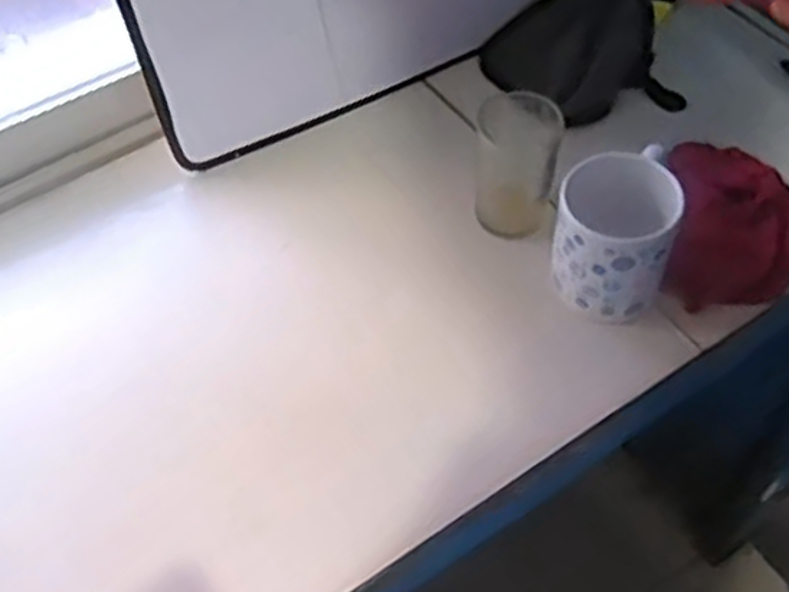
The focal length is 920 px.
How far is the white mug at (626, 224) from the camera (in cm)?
66.4
